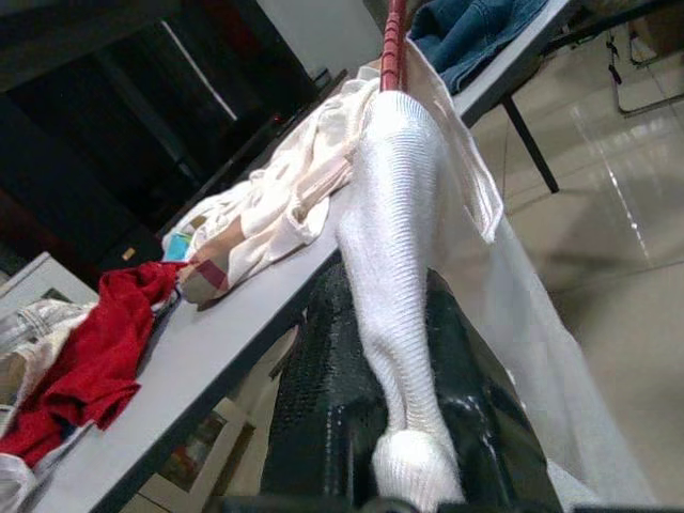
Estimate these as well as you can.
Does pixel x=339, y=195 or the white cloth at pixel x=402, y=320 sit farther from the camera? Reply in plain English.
Between pixel x=339, y=195 and the white cloth at pixel x=402, y=320, the greater distance from the camera belongs to pixel x=339, y=195.
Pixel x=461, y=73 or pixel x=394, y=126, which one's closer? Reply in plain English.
Of pixel x=461, y=73 and pixel x=394, y=126, the one nearer the lens is pixel x=394, y=126.
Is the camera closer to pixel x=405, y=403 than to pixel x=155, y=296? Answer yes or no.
yes
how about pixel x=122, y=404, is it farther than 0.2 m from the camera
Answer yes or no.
yes
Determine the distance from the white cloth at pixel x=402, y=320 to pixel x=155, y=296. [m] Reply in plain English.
The direct distance between the white cloth at pixel x=402, y=320 and pixel x=155, y=296 works out to 0.562 m.
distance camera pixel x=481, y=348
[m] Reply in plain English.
Looking through the camera, pixel x=481, y=348 is about 0.068 m away.
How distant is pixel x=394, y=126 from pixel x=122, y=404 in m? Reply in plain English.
The Euclidean distance from pixel x=122, y=404 to pixel x=394, y=126 measures 0.438 m.
